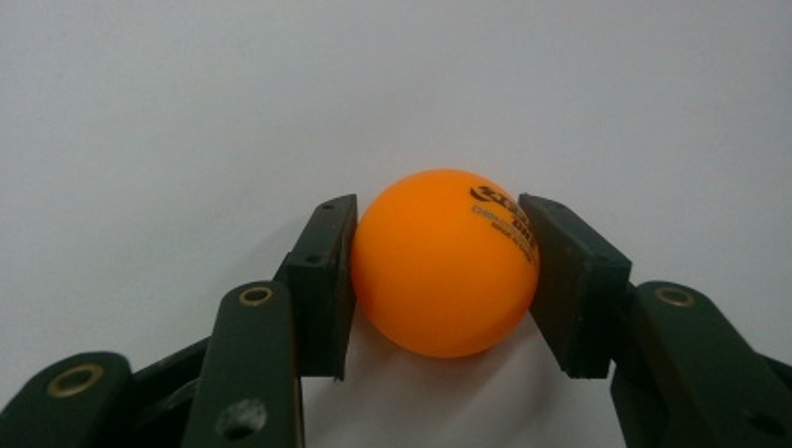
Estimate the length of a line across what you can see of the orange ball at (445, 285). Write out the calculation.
Physical size ≈ 3.3 cm
Opposite edges: (445, 170), (445, 357)
Apparent size = 357 - 170 = 187 px
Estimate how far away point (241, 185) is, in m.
0.124
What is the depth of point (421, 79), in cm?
14.5
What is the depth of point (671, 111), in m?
0.139
